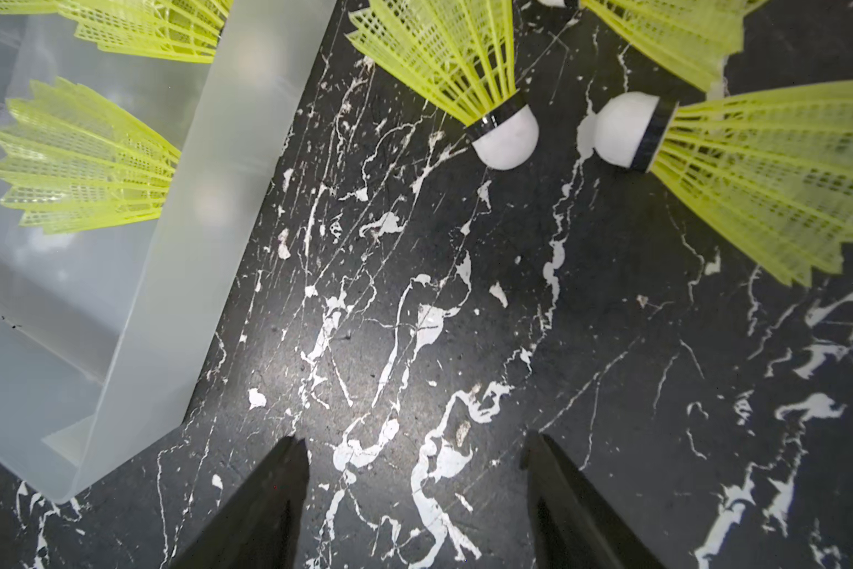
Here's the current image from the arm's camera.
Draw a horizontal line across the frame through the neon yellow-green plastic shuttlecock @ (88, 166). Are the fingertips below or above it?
In the frame, the fingertips are below the neon yellow-green plastic shuttlecock @ (88, 166).
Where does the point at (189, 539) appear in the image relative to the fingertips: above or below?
The point at (189, 539) appears below the fingertips in the image.
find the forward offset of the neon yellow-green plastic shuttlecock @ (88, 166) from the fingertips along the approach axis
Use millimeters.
83 mm in the pointing direction.
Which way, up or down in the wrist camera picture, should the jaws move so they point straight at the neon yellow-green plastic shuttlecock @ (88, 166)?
It has to go up to point at the neon yellow-green plastic shuttlecock @ (88, 166).
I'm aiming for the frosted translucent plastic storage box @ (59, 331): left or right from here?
Looks like left.
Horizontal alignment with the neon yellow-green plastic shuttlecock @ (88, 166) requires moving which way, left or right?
Left, I think.
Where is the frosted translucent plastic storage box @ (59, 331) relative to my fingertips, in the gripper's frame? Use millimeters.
Measured from the fingertips in the end effector's frame, the frosted translucent plastic storage box @ (59, 331) lies 206 mm to the left, 49 mm down and 104 mm forward.
